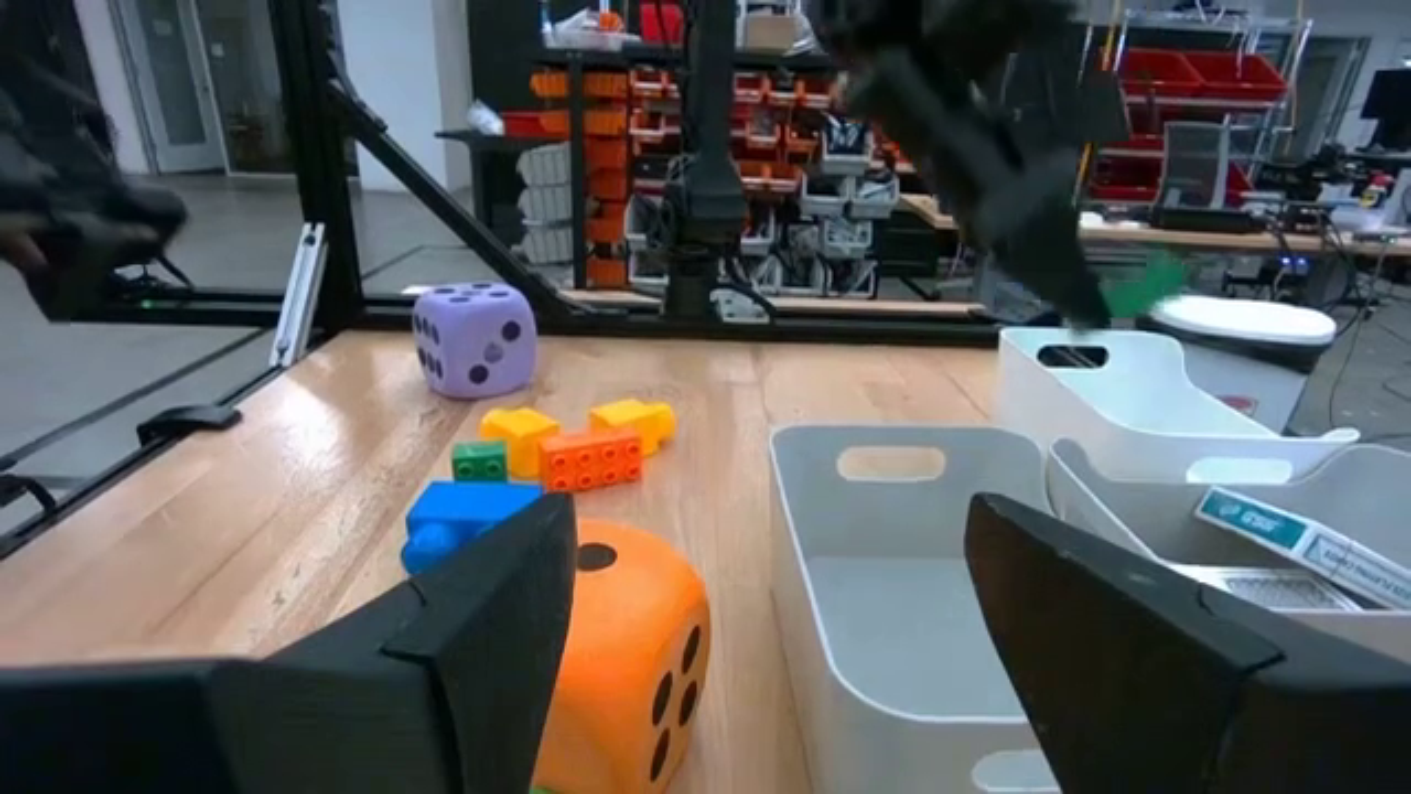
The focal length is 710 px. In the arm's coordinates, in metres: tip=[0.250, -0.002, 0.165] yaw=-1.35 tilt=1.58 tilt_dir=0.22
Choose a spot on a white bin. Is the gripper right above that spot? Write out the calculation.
White bin: pixel (865, 638)
Going straight down, the gripper lands: below the picture
Offset right in the picture ≈ 0.068 m
Offset up in the picture ≈ 0.179 m
Picture right, in the arm's axes = (cos(yaw), sin(yaw)) = (cos(-1.35), sin(-1.35)) = (0.219, -0.976)
Picture up, in the arm's axes = (-sin(yaw), cos(yaw)) = (0.976, 0.219)
Move = offset right · picture right + offset up · picture up = 0.068 · (0.219, -0.976) + 0.179 · (0.976, 0.219) = (0.190, -0.027) m
Goal = tip + move = (0.250, -0.002) + (0.190, -0.027) = (0.440, -0.029) m
Length of the move = √(0.190² + (-0.027)²) = 0.192 m
Lined up (within 0.02 m)? 0.192 ≥ 0.02, so no
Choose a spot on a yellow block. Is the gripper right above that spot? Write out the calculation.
Yellow block: pixel (521, 426)
Going straight down, the gripper lands: below the picture
Offset right in the picture ≈ -0.125 m
Offset up in the picture ≈ 0.320 m
Picture right, in the arm's axes = (cos(yaw), sin(yaw)) = (cos(-1.35), sin(-1.35)) = (0.219, -0.976)
Picture up, in the arm's axes = (-sin(yaw), cos(yaw)) = (0.976, 0.219)
Move = offset right · picture right + offset up · picture up = -0.125 · (0.219, -0.976) + 0.320 · (0.976, 0.219) = (0.285, 0.192) m
Goal = tip + move = (0.250, -0.002) + (0.285, 0.192) = (0.535, 0.190) m
Length of the move = √(0.285² + 0.192²) = 0.344 m
Lined up (within 0.02 m)? 0.344 ≥ 0.02, so no
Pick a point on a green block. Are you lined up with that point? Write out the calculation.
Green block: pixel (481, 455)
Going straight down, the gripper lands: below the picture
Offset right in the picture ≈ -0.141 m
Offset up in the picture ≈ 0.287 m
Picture right, in the arm's axes = (cos(yaw), sin(yaw)) = (cos(-1.35), sin(-1.35)) = (0.219, -0.976)
Picture up, in the arm's axes = (-sin(yaw), cos(yaw)) = (0.976, 0.219)
Move = offset right · picture right + offset up · picture up = -0.141 · (0.219, -0.976) + 0.287 · (0.976, 0.219) = (0.249, 0.200) m
Goal = tip + move = (0.250, -0.002) + (0.249, 0.200) = (0.499, 0.198) m
Length of the move = √(0.249² + 0.200²) = 0.319 m
Lined up (within 0.02 m)? 0.319 ≥ 0.02, so no
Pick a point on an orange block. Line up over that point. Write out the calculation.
Orange block: pixel (589, 459)
Going straight down, the gripper lands: below the picture
Offset right in the picture ≈ -0.082 m
Offset up in the picture ≈ 0.315 m
Picture right, in the arm's axes = (cos(yaw), sin(yaw)) = (cos(-1.35), sin(-1.35)) = (0.219, -0.976)
Picture up, in the arm's axes = (-sin(yaw), cos(yaw)) = (0.976, 0.219)
Move = offset right · picture right + offset up · picture up = -0.082 · (0.219, -0.976) + 0.315 · (0.976, 0.219) = (0.289, 0.149) m
Goal = tip + move = (0.250, -0.002) + (0.289, 0.149) = (0.539, 0.147) m
Length of the move = √(0.289² + 0.149²) = 0.325 m
Lined up to begin with (within 0.02 m)? 0.325 ≥ 0.02, so no
